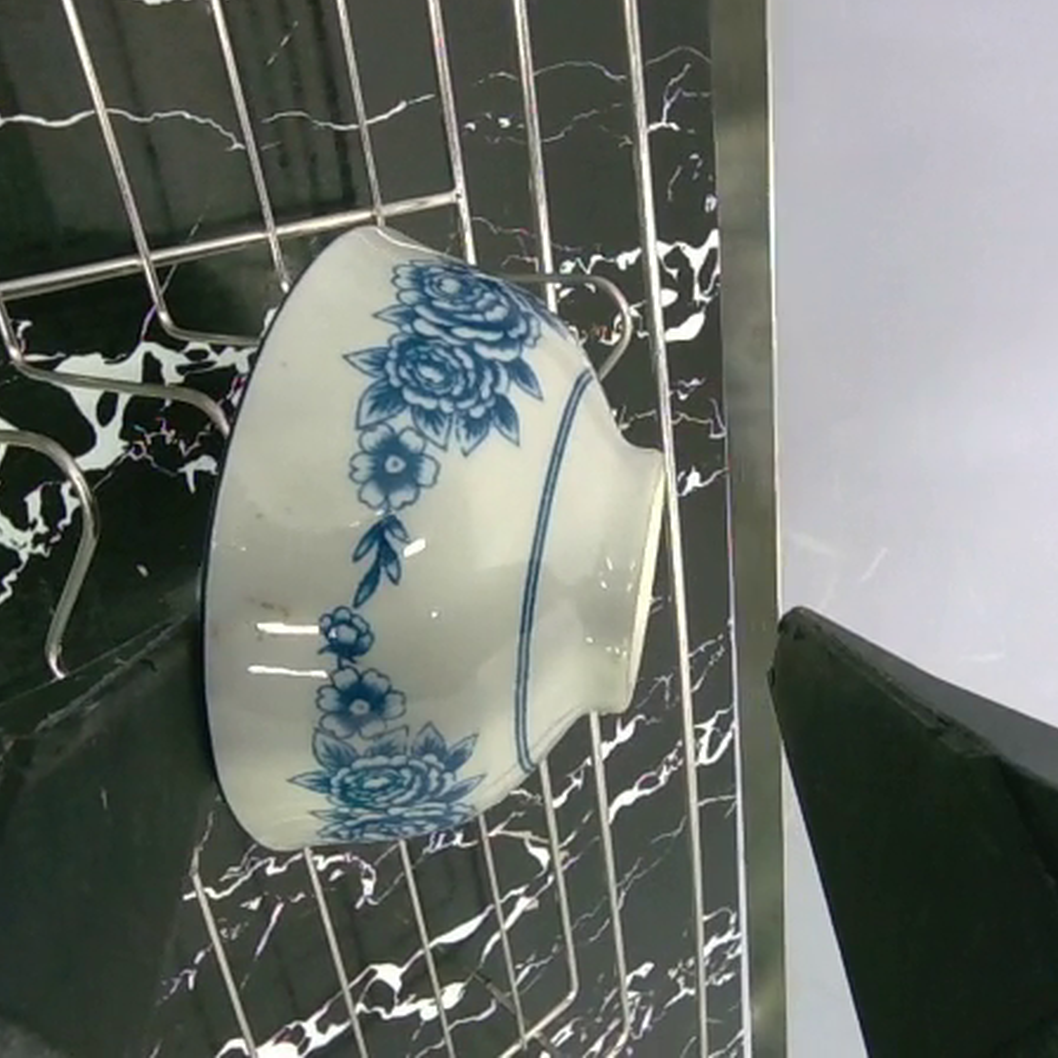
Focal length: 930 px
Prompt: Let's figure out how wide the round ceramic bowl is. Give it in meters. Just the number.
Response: 0.060

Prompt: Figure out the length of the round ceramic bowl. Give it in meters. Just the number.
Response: 0.086

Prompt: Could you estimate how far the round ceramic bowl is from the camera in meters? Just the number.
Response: 0.118

